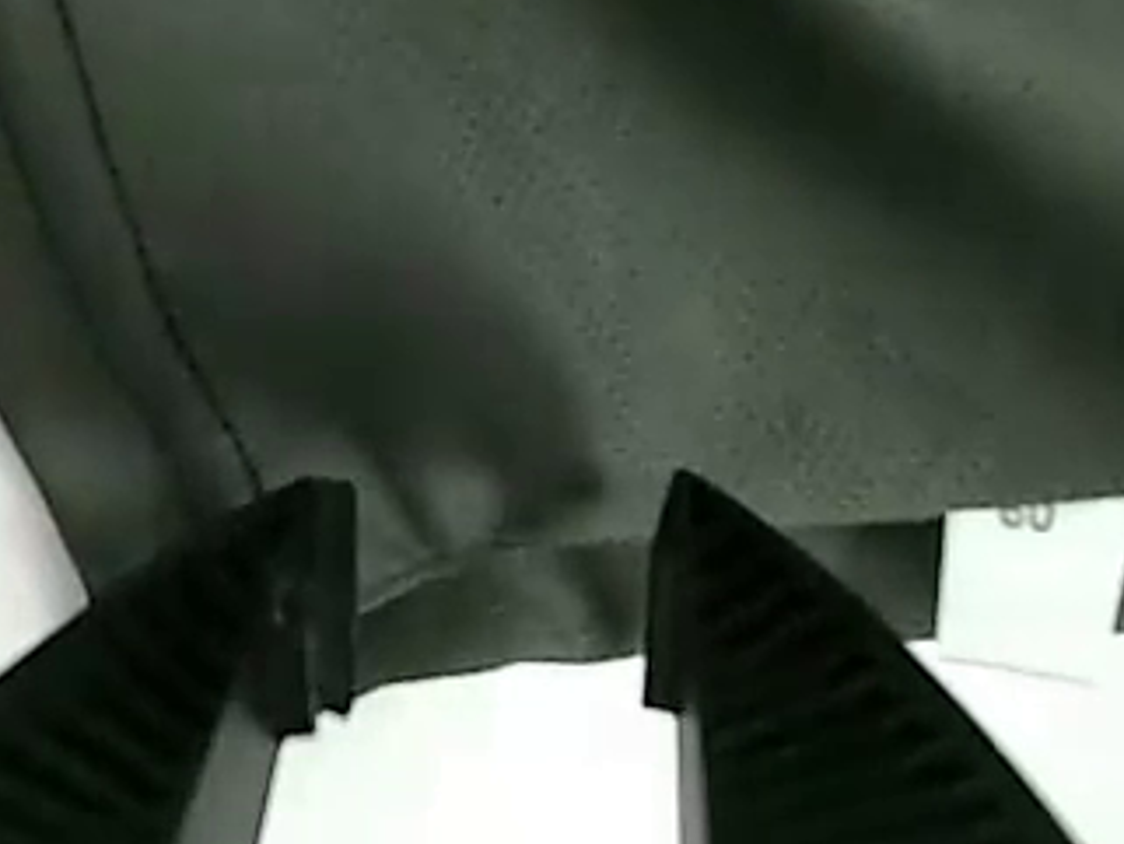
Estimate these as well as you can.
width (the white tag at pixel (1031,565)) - 1.9 centimetres
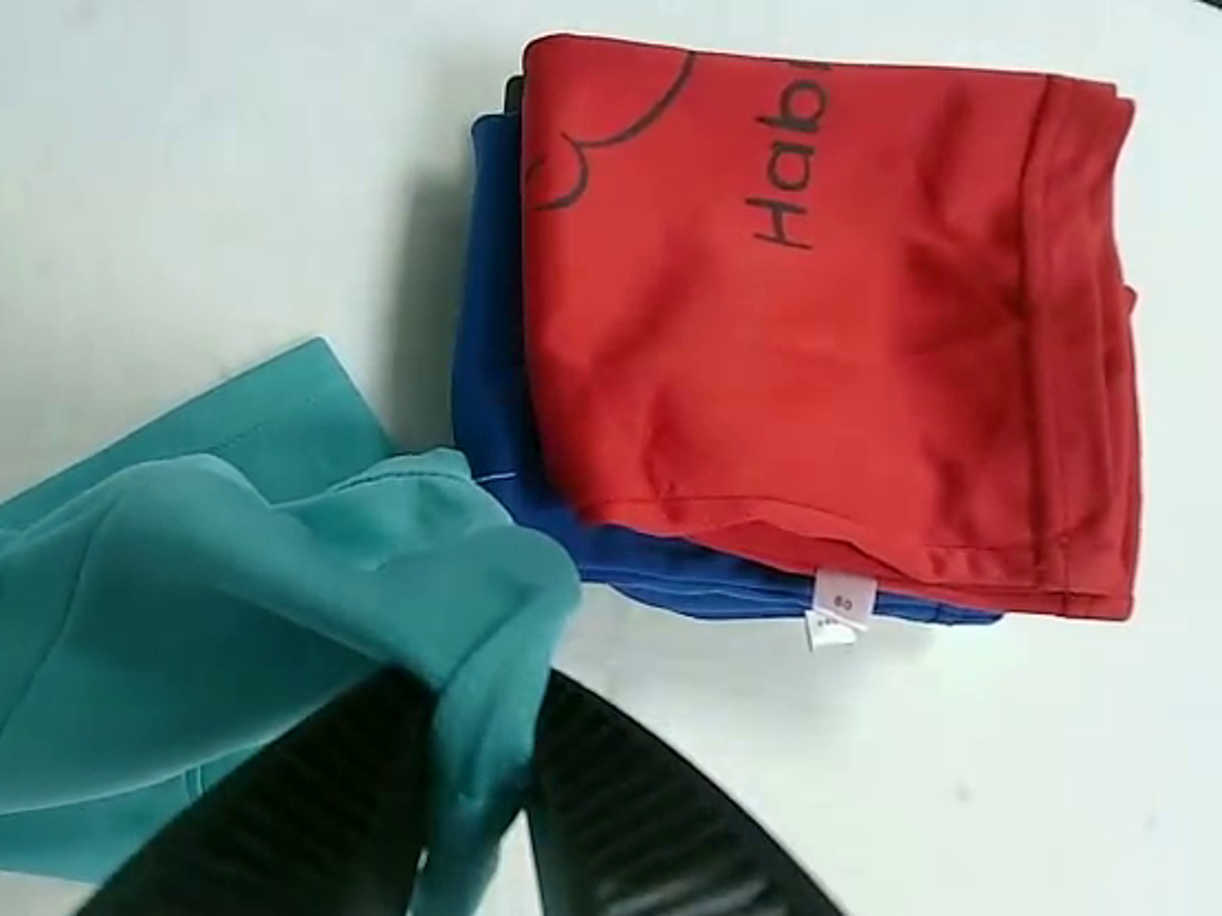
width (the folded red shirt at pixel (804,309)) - 15.4 centimetres
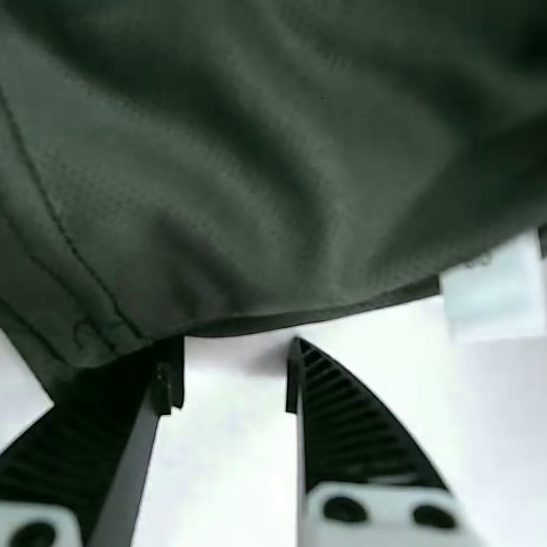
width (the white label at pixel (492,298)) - 2.1 centimetres
